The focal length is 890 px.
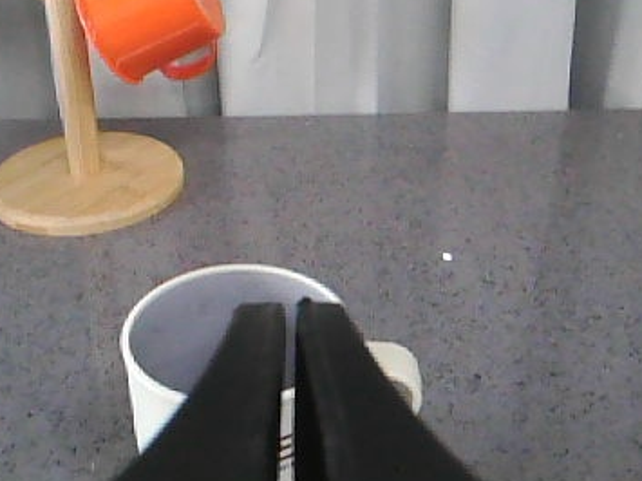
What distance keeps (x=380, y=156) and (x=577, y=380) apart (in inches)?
9.84

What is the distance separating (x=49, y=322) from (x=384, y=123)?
31.9 centimetres

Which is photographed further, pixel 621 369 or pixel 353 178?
pixel 353 178

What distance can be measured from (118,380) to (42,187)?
0.638 feet

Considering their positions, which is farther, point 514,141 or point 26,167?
point 514,141

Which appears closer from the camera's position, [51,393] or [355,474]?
[355,474]

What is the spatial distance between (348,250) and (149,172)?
0.156 metres

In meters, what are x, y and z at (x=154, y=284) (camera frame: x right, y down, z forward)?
(-0.096, 0.025, 0.513)

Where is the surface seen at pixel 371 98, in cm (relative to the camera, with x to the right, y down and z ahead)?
(4.1, -11.4, 71.0)

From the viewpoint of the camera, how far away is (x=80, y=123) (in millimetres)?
577

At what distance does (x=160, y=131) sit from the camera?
68.3cm

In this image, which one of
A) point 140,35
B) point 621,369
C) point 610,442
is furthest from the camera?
point 140,35

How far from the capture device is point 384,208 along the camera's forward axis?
58.4 centimetres

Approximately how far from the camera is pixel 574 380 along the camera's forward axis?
1.472 ft

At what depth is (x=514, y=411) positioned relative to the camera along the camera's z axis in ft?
1.411

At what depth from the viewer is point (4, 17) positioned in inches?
27.17

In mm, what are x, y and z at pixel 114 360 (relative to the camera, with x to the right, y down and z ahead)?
(-105, 61, 458)

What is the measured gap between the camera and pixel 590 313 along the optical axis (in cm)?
49.3

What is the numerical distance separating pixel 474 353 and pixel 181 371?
166 mm

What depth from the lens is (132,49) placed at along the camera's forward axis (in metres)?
0.524

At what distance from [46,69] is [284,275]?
0.432 metres

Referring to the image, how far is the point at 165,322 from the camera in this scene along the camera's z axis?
0.352 meters

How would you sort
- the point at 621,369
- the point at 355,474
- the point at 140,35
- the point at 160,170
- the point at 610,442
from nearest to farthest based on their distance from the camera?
the point at 355,474 < the point at 610,442 < the point at 621,369 < the point at 140,35 < the point at 160,170
